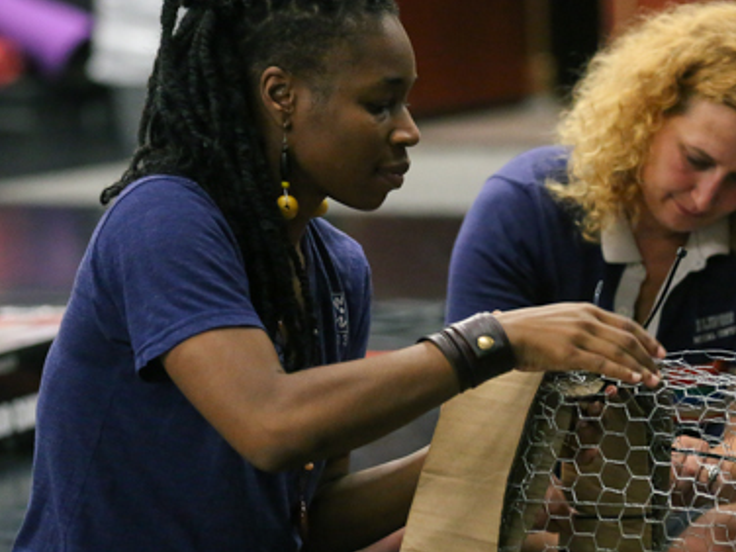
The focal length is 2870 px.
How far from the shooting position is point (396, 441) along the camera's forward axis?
6477 millimetres

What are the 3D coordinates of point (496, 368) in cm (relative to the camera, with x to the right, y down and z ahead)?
(14, 10, 310)

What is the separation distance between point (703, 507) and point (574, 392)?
1.31 ft

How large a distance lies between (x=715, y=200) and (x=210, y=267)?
145 cm

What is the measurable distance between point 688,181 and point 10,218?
29.7 feet

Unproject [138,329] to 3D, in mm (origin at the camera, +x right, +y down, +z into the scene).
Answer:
(-249, 58, 3110)

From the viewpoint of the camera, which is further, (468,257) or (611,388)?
(468,257)

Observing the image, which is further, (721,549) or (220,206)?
(721,549)

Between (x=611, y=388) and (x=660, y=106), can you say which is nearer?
(x=611, y=388)

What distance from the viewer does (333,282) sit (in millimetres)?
3810

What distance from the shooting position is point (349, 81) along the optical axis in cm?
332

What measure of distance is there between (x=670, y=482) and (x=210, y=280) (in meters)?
0.80

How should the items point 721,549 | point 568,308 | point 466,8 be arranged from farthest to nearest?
point 466,8 → point 721,549 → point 568,308

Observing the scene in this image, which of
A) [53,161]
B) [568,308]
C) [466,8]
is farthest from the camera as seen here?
[466,8]

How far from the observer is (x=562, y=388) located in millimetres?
3399

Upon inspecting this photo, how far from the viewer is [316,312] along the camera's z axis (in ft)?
12.0

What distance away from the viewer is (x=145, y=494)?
3.32 meters

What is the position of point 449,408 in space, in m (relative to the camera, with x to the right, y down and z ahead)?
(0.10, 0.16, 3.46)

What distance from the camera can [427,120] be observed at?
20.3 metres

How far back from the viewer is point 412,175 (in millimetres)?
15207

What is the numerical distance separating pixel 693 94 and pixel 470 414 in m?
1.17

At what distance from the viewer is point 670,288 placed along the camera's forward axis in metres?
4.58

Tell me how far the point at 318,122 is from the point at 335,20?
0.12m
